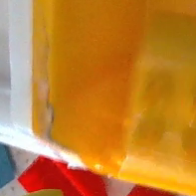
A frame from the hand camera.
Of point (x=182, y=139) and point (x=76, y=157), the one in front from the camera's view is point (x=182, y=139).
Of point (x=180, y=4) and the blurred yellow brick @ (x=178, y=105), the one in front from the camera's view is the blurred yellow brick @ (x=178, y=105).
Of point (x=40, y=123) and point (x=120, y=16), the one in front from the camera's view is point (x=40, y=123).
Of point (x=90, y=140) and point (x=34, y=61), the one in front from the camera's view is point (x=34, y=61).
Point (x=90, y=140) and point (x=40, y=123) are 0.032 metres apart.
